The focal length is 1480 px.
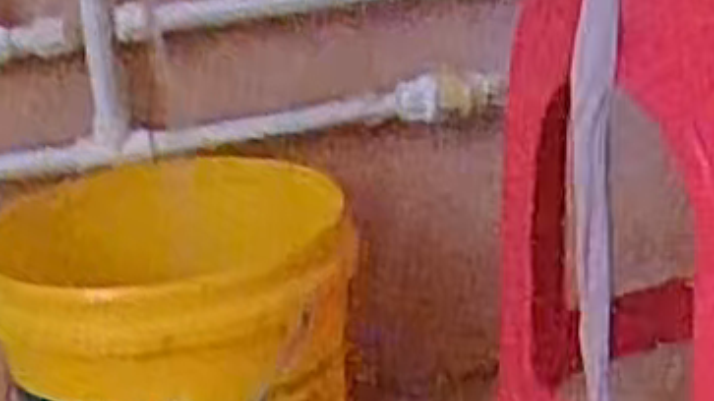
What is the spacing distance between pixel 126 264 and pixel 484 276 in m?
0.377

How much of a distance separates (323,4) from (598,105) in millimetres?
385

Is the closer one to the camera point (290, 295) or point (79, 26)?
point (290, 295)

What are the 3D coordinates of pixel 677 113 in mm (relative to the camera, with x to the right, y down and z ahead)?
(200, -55, 938)

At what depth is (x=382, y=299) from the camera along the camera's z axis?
4.690 ft

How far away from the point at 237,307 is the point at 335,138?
0.355 metres

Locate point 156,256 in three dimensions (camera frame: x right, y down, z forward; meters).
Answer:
(-0.166, 0.046, 1.215)

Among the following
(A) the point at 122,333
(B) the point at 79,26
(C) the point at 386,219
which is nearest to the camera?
(A) the point at 122,333

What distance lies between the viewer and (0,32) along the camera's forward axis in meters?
1.123

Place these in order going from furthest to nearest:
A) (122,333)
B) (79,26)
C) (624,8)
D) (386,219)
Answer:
1. (386,219)
2. (79,26)
3. (122,333)
4. (624,8)

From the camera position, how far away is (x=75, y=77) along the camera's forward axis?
1.162m

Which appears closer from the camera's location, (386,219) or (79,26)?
(79,26)

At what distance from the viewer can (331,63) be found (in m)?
1.323

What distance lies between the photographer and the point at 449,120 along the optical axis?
4.196ft

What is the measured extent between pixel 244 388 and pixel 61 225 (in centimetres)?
27.8

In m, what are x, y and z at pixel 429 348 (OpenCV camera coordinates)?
(0.070, 0.144, 1.434)

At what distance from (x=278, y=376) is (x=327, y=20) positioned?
0.382m

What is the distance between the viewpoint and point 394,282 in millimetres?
1415

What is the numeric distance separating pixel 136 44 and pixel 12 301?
0.316m

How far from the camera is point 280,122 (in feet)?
4.203

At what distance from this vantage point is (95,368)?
0.964 m

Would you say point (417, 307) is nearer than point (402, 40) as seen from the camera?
No

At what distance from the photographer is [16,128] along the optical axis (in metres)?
1.203
